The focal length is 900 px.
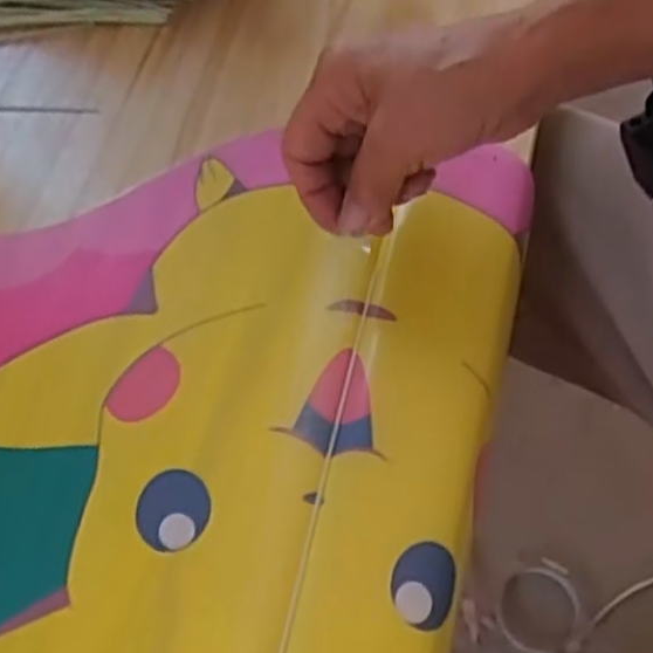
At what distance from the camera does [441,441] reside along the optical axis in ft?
1.36

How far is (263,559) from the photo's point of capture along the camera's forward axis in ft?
1.29

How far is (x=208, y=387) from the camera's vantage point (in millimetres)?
434

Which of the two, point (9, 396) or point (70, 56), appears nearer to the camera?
point (9, 396)

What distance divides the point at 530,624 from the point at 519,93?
0.64 meters

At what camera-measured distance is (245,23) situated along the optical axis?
0.54 m

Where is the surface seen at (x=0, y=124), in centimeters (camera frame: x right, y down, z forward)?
(-18.4, -11.4, 50.8)

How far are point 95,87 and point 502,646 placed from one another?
24.92 inches

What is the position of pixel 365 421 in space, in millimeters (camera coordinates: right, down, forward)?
(18, 45, 418)

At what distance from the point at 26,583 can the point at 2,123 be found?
0.26 m

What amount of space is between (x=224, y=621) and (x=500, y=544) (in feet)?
1.85

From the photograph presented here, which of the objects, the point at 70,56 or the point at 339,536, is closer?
the point at 339,536

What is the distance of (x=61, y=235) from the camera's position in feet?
1.55

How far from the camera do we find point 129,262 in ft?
1.55

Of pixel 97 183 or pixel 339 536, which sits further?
pixel 97 183

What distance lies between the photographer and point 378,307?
446mm

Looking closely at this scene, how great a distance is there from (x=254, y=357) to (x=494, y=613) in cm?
54.0

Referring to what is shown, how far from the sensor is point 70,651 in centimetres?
37.9

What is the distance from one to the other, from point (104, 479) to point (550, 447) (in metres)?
0.56

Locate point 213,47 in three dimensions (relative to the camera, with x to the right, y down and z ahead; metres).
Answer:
(-0.067, -0.164, 0.533)

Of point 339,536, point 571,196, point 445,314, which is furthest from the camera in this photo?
point 571,196

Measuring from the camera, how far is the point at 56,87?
0.52 meters

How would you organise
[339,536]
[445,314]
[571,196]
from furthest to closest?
[571,196] > [445,314] > [339,536]
